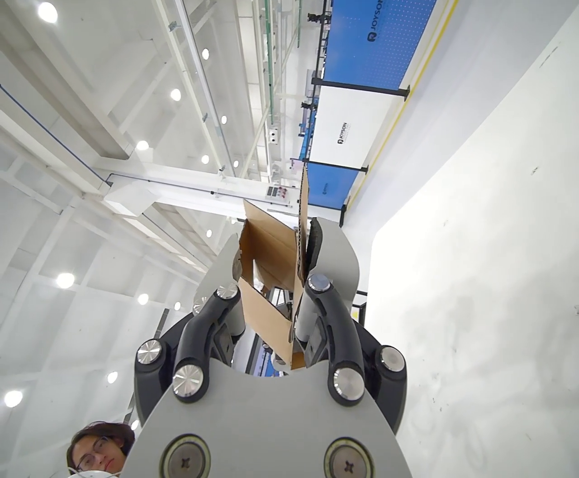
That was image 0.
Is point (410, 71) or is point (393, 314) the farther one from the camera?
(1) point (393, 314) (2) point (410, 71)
(2) point (410, 71)
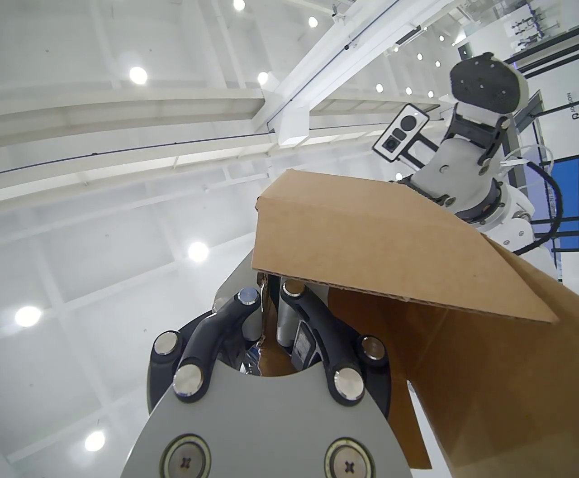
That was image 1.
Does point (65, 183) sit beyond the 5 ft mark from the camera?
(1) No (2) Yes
(2) Yes
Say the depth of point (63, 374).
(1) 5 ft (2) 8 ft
(2) 8 ft
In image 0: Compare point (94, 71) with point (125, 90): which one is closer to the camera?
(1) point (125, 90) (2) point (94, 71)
(2) point (94, 71)
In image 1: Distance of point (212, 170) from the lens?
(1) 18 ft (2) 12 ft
(2) 12 ft
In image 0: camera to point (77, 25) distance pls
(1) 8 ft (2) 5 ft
(1) 8 ft
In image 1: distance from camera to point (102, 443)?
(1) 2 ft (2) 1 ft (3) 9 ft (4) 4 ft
(3) 9 ft
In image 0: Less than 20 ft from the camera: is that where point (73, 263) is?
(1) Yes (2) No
(1) Yes
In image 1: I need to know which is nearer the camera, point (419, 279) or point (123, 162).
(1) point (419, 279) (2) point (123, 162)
(1) point (419, 279)
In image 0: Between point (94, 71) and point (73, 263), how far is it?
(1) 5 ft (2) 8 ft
(2) 8 ft
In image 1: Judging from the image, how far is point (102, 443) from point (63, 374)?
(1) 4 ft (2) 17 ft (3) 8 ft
(1) 4 ft
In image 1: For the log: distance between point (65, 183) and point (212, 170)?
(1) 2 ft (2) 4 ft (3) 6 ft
(3) 6 ft
